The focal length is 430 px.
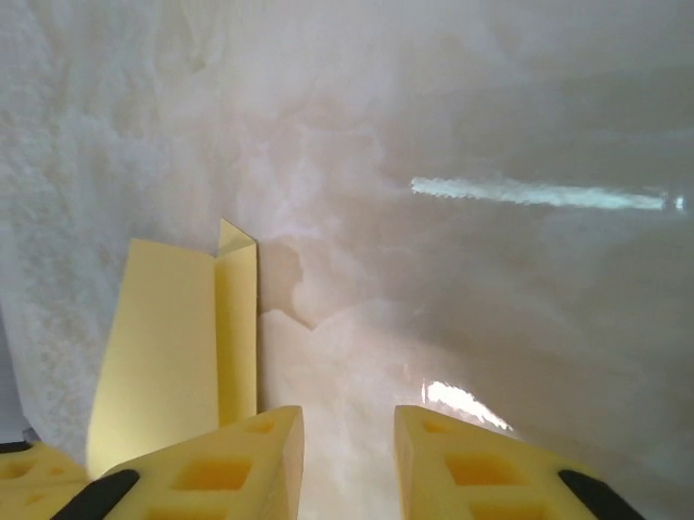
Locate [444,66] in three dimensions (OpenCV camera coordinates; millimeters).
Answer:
(20, -41, 87)

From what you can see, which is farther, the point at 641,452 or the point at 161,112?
the point at 161,112

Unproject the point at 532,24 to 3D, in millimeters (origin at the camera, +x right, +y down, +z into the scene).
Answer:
(33, -43, 75)

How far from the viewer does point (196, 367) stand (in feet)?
0.45

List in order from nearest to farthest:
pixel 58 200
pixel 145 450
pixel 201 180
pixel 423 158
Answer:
pixel 423 158
pixel 145 450
pixel 201 180
pixel 58 200

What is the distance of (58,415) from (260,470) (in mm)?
430

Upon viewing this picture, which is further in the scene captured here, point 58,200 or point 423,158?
point 58,200

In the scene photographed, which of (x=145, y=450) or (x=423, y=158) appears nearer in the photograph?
(x=423, y=158)

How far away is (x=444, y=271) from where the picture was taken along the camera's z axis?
0.316 ft

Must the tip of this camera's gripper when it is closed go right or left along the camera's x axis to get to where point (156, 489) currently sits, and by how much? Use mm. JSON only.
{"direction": "left", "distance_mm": 27}

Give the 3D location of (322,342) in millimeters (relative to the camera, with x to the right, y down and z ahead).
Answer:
(-7, 24, 128)

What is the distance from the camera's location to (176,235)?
0.578ft

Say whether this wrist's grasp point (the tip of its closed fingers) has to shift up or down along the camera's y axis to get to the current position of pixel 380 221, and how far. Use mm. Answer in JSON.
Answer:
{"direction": "up", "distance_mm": 46}

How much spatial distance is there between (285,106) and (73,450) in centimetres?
40.6

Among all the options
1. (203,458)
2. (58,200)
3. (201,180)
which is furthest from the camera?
(58,200)

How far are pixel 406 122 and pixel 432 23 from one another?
20 mm

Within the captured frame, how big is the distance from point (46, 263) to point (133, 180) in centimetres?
18.8

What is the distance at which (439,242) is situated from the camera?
0.314 ft

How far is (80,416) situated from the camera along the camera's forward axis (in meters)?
0.34

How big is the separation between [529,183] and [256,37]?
8.9cm

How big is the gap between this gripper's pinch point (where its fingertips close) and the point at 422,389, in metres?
0.02

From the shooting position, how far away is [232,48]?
0.13m

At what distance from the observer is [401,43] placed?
9.3cm

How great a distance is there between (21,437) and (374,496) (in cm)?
62.5

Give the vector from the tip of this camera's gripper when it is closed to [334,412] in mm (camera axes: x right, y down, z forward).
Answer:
(-5, 10, 38)

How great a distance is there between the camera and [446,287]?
0.10m

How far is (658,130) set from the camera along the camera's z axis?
0.07 meters
